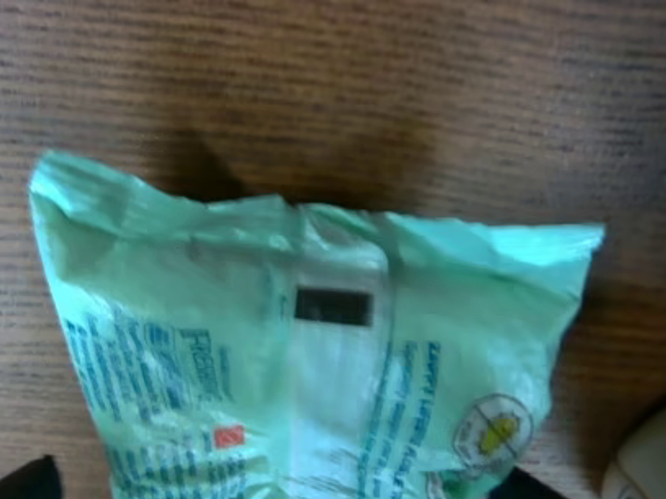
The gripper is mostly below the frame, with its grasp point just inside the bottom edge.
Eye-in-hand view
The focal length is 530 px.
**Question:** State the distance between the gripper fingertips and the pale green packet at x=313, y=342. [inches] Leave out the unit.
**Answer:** 1.3

